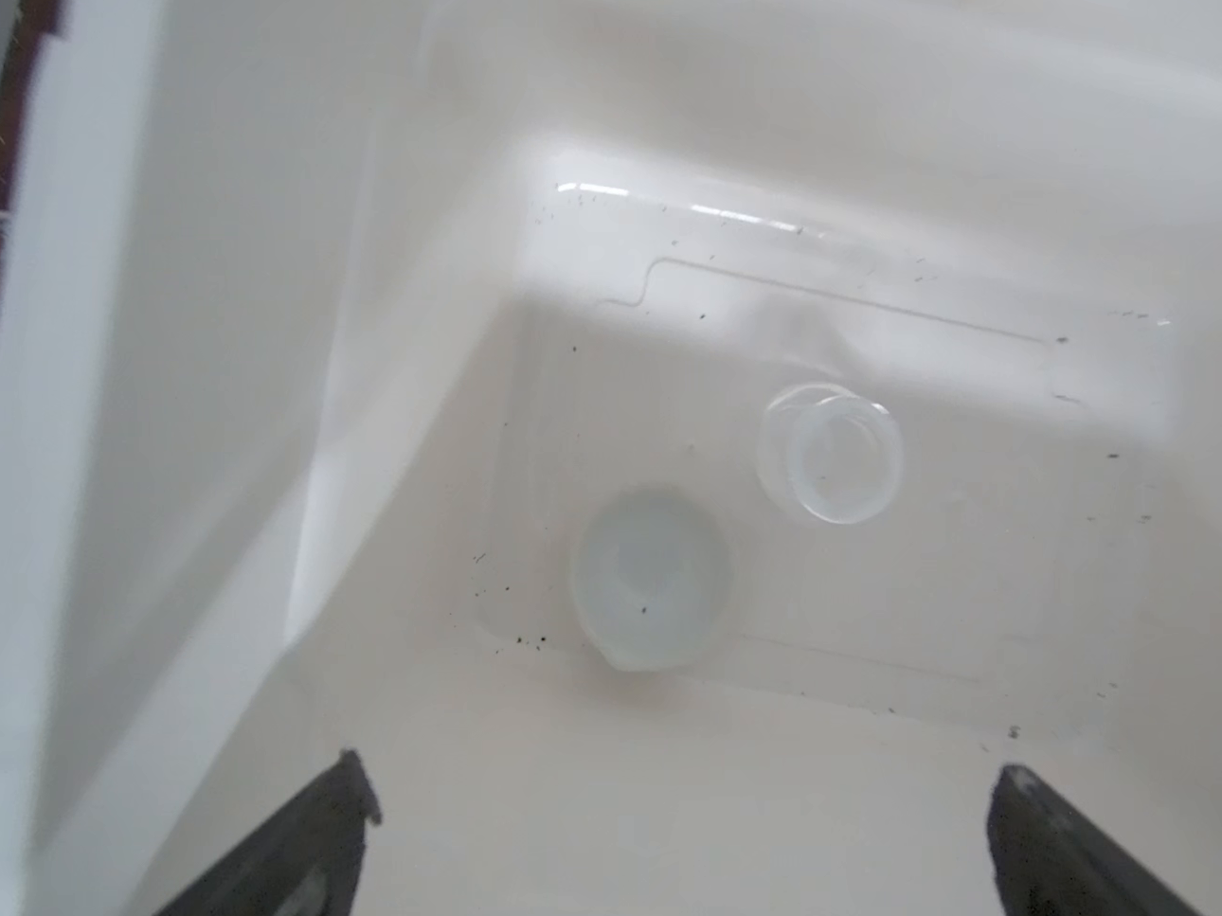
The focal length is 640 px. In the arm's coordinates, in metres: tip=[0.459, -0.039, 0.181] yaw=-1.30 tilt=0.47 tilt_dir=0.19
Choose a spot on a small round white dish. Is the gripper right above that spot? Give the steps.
Small round white dish: at (647, 591)
Spot straight below the gripper: (652, 578)
Error right in the picture ≈ -0.001 m
Error up in the picture ≈ -0.005 m
Picture right, in the arm's axes = (cos(yaw), sin(yaw)) = (cos(-1.30), sin(-1.30)) = (0.267, -0.964)
Picture up, in the arm's axes = (-sin(yaw), cos(yaw)) = (0.964, 0.267)
Move = error right × picture right + error up × picture up = -0.001 × (0.267, -0.964) + (-0.005) × (0.964, 0.267) = (-0.005, 0.000) m
Goal = tip + move = (0.459, -0.039) + (-0.005, 0.000) = (0.454, -0.039) m
Distance to move = √((-0.005)² + 0.000²) = 0.005 m
Lined up (within 0.02 m)? 0.005 < 0.02, so yes
